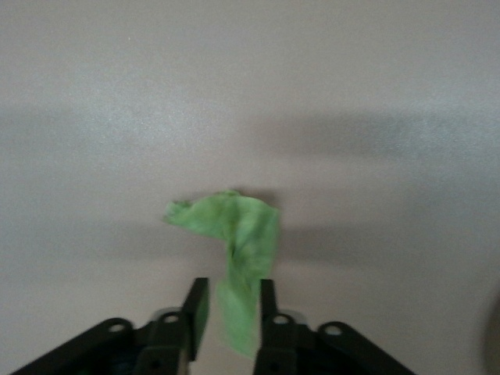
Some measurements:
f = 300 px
**Tell me if the tool tip is pointed at the green lettuce at column 233, row 223 with no more than 0.05 m of miss.**
Yes.

